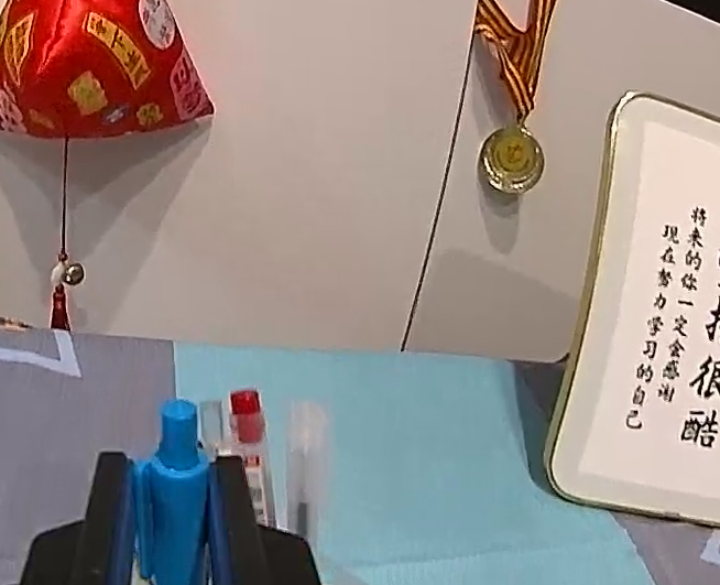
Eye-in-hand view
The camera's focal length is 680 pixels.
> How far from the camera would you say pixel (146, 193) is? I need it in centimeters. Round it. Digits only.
59
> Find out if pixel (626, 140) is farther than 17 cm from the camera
Yes.
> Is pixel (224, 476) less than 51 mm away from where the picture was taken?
No.
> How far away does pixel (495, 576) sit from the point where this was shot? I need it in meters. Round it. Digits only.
0.32
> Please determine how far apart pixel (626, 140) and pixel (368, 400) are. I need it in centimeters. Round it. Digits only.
23
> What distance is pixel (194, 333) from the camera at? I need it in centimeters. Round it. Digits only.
67
